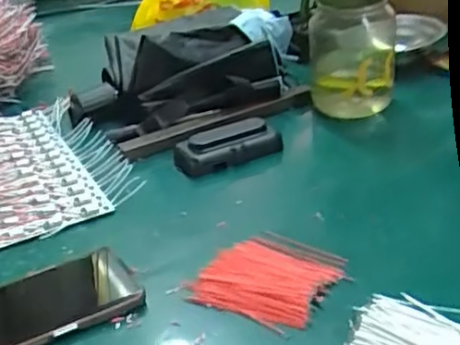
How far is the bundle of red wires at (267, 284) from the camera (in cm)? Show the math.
Edge pixels: (187, 299), (344, 260)
Real size ≈ 11.9 cm
Size in the image = √((344 − 187)² + (299 − 260)²) = 162 px
Focal length ≈ 640 px
Distance from the camera = focal length × real size ÷ size in the image = 640 × 11.9 ÷ 162 = 47.0 cm
